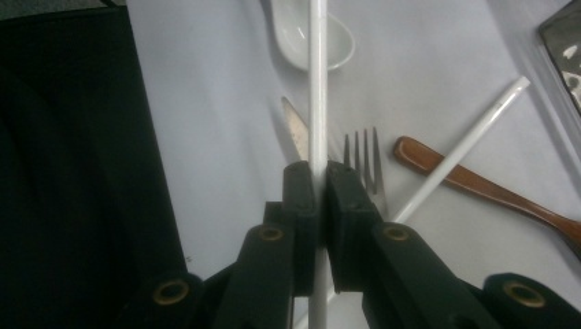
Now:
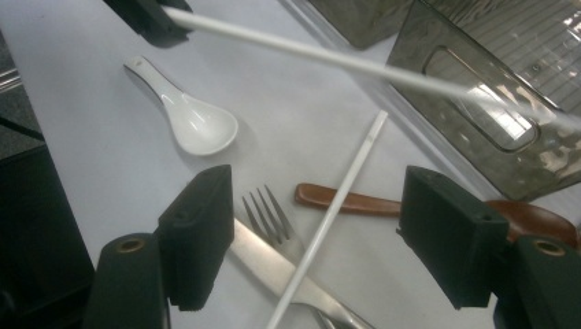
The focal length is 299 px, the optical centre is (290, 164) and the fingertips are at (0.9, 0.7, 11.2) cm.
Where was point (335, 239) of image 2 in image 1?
[424, 211]
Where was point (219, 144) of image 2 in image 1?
[326, 63]
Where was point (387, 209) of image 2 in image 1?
[495, 196]
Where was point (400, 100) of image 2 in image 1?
[547, 69]
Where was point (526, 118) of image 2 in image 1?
out of view
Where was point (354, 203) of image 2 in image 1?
[459, 178]
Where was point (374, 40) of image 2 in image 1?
out of view
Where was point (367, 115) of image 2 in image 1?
[501, 77]
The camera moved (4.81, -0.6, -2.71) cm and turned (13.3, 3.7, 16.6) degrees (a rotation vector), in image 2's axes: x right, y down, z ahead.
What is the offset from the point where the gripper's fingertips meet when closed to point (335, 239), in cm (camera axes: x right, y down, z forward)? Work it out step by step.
Same point in image 1: (424, 211)
Lens distortion: small
Without the rotation = (424, 211) rotated by (-13.3, -3.7, -16.6) degrees = (426, 243)
Disparity in x = 426 - 335 = 91 px
Pixels from centre = 426 - 290 = 136 px
Depth = (focal length * move right - pixels from centre * move ahead) / disparity = (299 * 4.81 - 136 * (-2.71)) / 91 = (1438.19 - (-368.56)) / 91 = 1806.75 / 91 = 19.9 cm
Right of the camera = (x - centre x) * depth / focal length = (335 - 290) * 19.9 / 299 = 3.0 cm
Down from the camera = (y - centre y) * depth / focal length = (239 - 164) * 19.9 / 299 = 5.0 cm
From the fingertips = (right, down, depth) - fingertips = (3.0, 5.0, 19.9) - (0.9, 0.7, 11.2) = (2.1, 4.3, 8.7) cm
Between the fingers? no
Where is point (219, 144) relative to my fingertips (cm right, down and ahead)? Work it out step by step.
Same point in image 1: (326, 63)
Lens distortion: small
Without the rotation = (326, 63) rotated by (-13.3, -3.7, -16.6) degrees = (286, 132)
Disparity in x = 286 - 219 = 67 px
Pixels from centre = 286 - 290 = -4 px
Depth = (focal length * move right - pixels from centre * move ahead) / disparity = (299 * 4.81 - (-4) * (-2.71)) / 67 = (1438.19 - 10.84) / 67 = 1427.35 / 67 = 21.3 cm
Right of the camera = (x - centre x) * depth / focal length = (219 - 290) * 21.3 / 299 = -5.1 cm
Down from the camera = (y - centre y) * depth / focal length = (144 - 164) * 21.3 / 299 = -1.4 cm
From the fingertips = (right, down, depth) - fingertips = (-5.1, -1.4, 21.3) - (0.9, 0.7, 11.2) = (-6.0, -2.1, 10.1) cm
Between the fingers? no
